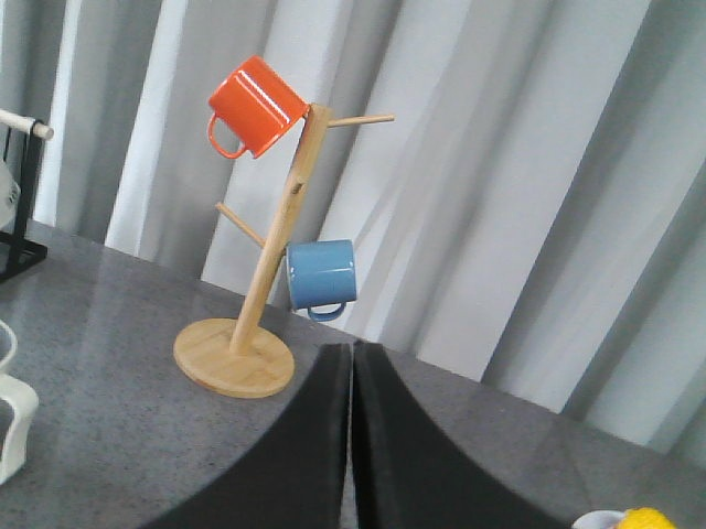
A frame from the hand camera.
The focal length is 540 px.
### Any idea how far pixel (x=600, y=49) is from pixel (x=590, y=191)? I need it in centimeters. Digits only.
16.7

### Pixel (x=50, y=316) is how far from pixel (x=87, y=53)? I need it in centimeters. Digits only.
31.7

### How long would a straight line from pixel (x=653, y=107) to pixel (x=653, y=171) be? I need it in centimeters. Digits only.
7.2

